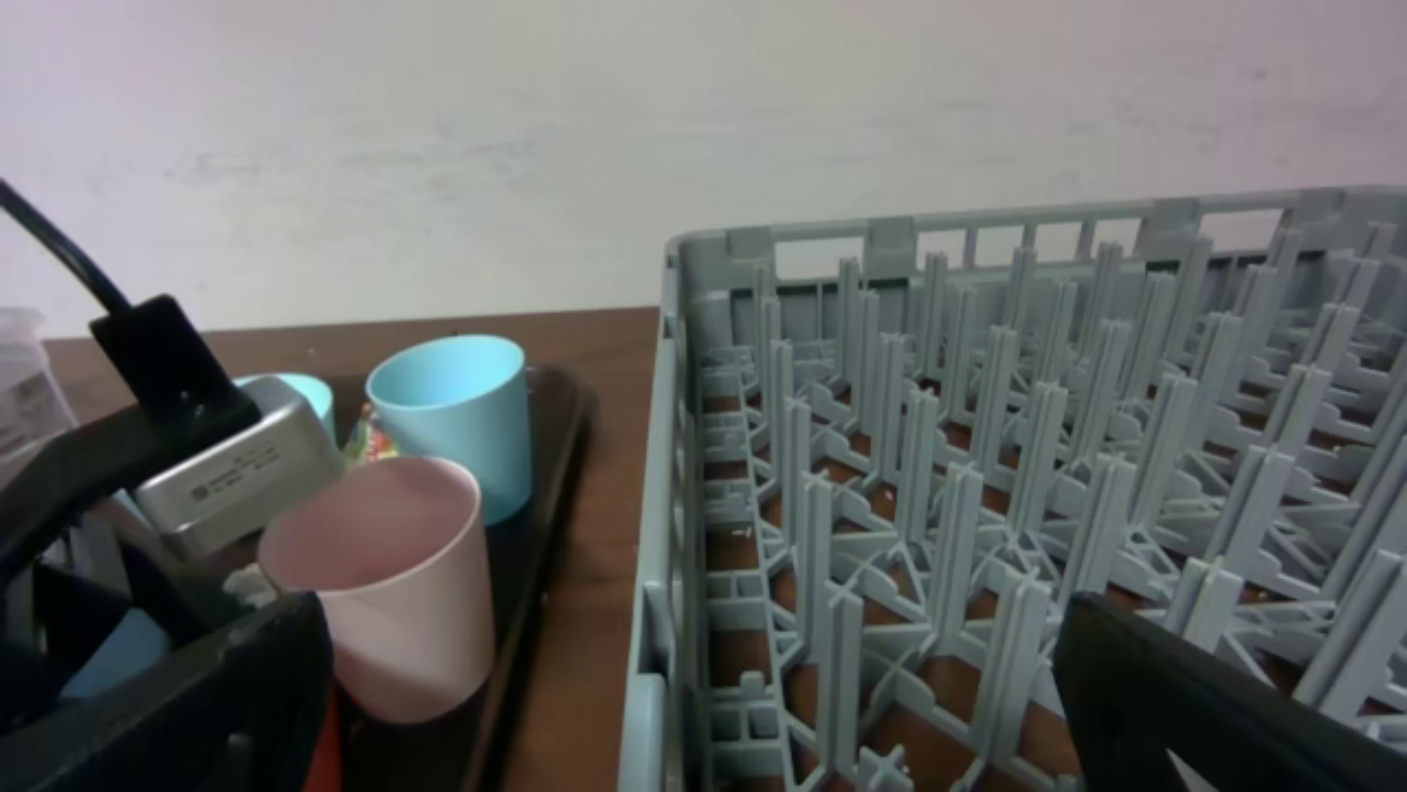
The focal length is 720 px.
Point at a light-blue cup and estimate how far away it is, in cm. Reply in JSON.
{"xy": [451, 405], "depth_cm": 32.7}
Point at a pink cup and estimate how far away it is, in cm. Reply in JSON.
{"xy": [379, 546], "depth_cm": 29.4}
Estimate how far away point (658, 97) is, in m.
0.545
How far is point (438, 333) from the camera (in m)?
0.612
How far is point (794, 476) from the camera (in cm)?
33.3
